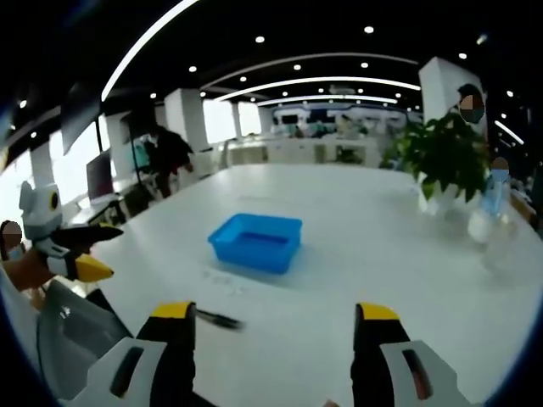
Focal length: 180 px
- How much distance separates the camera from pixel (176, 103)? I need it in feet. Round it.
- 9 feet
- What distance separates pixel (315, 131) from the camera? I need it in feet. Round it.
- 15 feet
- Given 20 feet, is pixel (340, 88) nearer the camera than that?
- Yep
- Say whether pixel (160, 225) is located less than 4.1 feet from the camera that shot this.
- Yep
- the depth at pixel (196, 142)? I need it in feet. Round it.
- 11 feet
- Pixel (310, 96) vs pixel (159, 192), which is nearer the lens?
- Pixel (159, 192)
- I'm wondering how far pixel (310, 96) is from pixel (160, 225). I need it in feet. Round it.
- 18 feet
